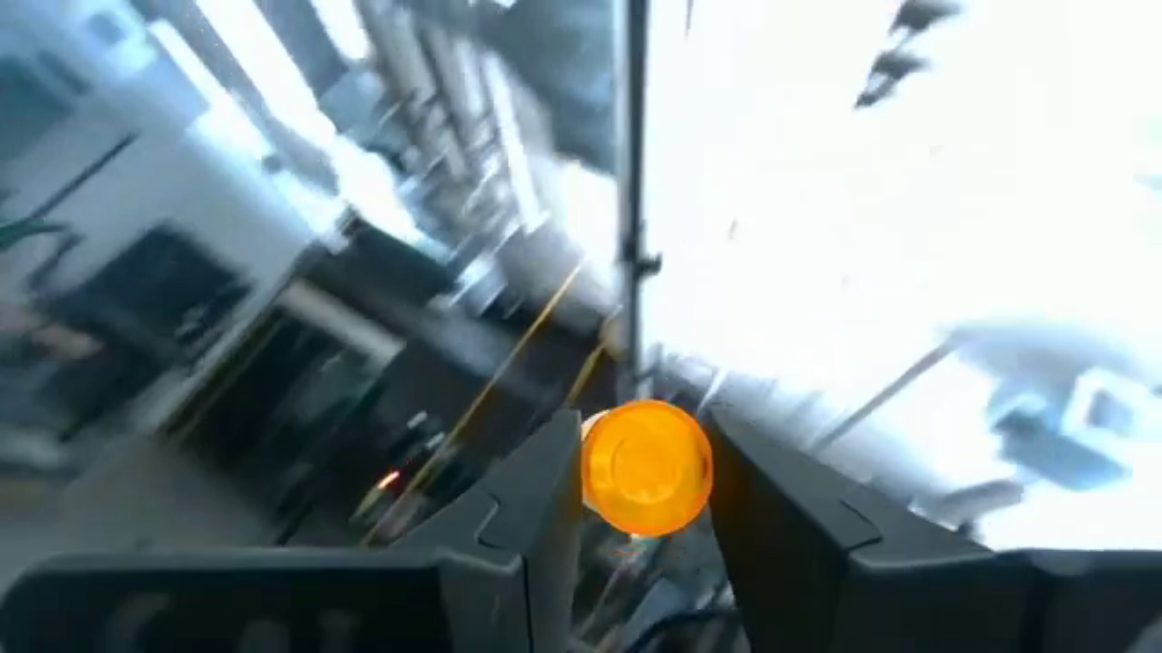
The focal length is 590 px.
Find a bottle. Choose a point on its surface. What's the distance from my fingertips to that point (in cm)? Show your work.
Where the fingertips would meet: at (641, 435), depth ~ 11.0 cm
Bottle: at (647, 467), depth ~ 9.7 cm
Ahead = object depth - fingertip depth = 9.7 - 11.0 = -1.3 cm
Right of the fingertips ~ 0.0 cm
Down from the fingertips ~ 0.3 cm
Distance = sqrt(ahead**2 + right**2 + down**2) = sqrt((-1.3)**2 + 0.0**2 + 0.3**2) = 1.3 cm
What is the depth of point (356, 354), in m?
4.38
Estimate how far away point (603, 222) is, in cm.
317.7
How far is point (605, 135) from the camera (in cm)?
239.2
